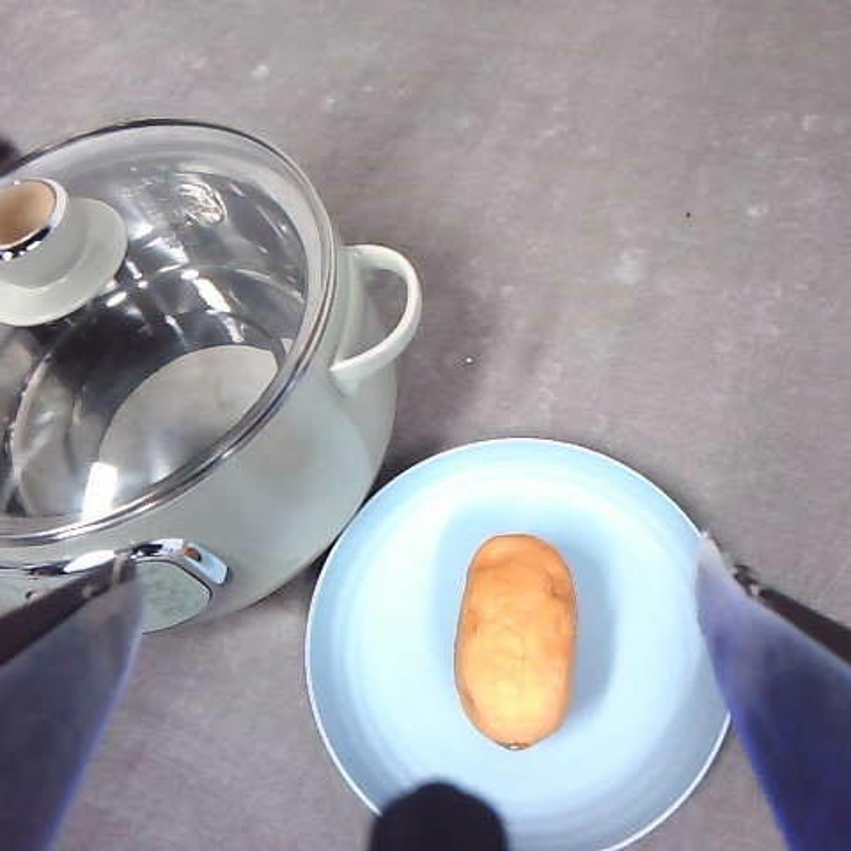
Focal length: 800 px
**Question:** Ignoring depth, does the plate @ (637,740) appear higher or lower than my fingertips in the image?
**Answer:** lower

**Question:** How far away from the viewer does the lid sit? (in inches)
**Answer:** 18.9 inches

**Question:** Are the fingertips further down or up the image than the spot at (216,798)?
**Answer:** up

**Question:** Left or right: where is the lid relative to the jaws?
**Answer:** left

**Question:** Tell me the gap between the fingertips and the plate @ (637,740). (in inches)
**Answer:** 3.1 inches

